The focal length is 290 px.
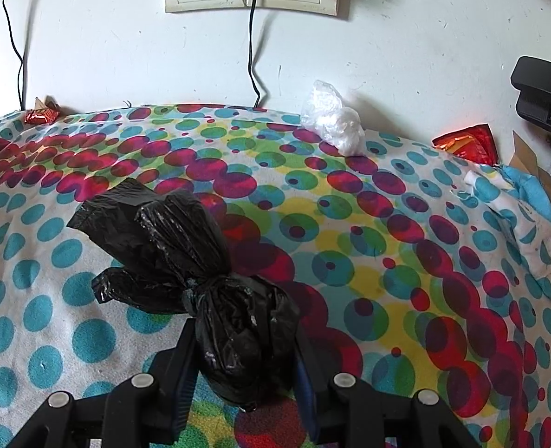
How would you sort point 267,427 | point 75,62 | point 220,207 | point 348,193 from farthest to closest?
point 75,62 → point 348,193 → point 220,207 → point 267,427

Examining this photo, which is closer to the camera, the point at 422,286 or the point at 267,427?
the point at 267,427

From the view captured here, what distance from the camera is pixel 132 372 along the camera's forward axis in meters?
0.104

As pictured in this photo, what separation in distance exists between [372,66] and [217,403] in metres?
0.305

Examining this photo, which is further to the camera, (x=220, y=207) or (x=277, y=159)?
(x=277, y=159)

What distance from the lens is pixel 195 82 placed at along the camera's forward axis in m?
0.285

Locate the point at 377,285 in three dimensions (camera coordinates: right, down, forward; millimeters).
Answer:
(58, 33, 150)

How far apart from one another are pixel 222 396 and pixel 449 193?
24.1cm

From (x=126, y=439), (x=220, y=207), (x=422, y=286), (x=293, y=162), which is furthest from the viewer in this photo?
(x=293, y=162)

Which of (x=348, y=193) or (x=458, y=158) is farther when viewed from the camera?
(x=458, y=158)

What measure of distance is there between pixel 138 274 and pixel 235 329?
5.7 cm

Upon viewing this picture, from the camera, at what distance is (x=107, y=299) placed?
0.119 meters

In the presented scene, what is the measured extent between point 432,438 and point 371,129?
11.83 inches

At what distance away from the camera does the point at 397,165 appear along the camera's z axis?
0.800 ft

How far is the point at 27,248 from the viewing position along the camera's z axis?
0.144 m

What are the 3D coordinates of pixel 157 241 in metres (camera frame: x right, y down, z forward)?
(-0.052, 0.007, 0.118)

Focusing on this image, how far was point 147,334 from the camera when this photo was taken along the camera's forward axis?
0.119 metres

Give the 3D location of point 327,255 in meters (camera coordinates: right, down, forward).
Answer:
(0.030, 0.018, 0.163)

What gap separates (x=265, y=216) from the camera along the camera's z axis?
182 mm

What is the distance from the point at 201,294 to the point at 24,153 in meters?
0.318

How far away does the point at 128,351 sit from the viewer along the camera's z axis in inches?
4.38

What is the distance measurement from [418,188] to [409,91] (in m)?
0.118

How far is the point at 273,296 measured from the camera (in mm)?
107
